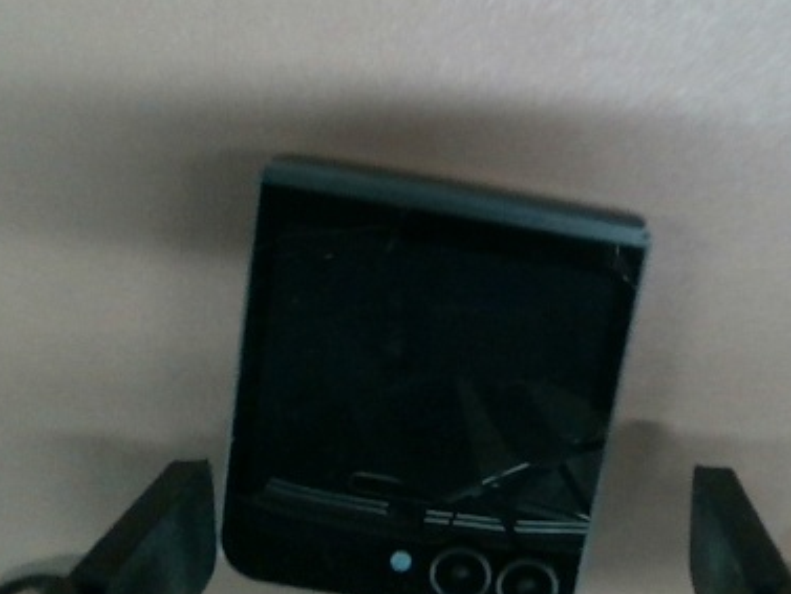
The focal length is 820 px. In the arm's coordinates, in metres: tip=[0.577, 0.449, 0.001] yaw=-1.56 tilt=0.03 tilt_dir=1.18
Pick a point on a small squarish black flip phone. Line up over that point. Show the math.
Small squarish black flip phone: at (433, 395)
Going straight down, the gripper lands at: (459, 483)
Gap right in the image ≈ -0.004 m
Gap up in the image ≈ 0.023 m
Image right, in the arm's axes = (cos(yaw), sin(yaw)) = (cos(-1.56), sin(-1.56)) = (0.011, -1.000)
Image up, in the arm's axes = (-sin(yaw), cos(yaw)) = (1.000, 0.011)
Move = gap right * image right + gap up * image up = -0.004 * (0.011, -1.000) + 0.023 * (1.000, 0.011) = (0.023, 0.004) m
New position = tip + move = (0.577, 0.449) + (0.023, 0.004) = (0.600, 0.453) m
Distance to move = sqrt(0.023^2 + 0.004^2) = 0.023 m
Lined up already (within 0.02 m)? 0.023 >= 0.02, so no
